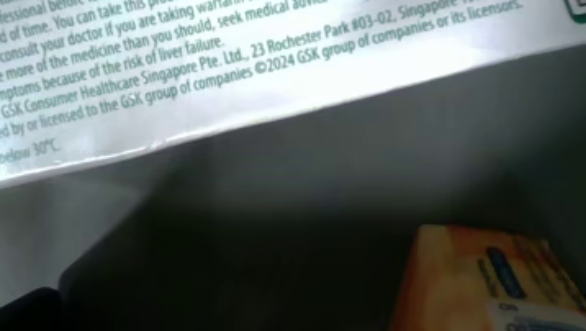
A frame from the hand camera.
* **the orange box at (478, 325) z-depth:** 70 mm
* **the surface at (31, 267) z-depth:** 99 mm
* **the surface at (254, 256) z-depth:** 96 mm
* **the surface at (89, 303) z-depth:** 101 mm
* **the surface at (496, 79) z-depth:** 84 mm
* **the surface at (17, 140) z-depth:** 65 mm
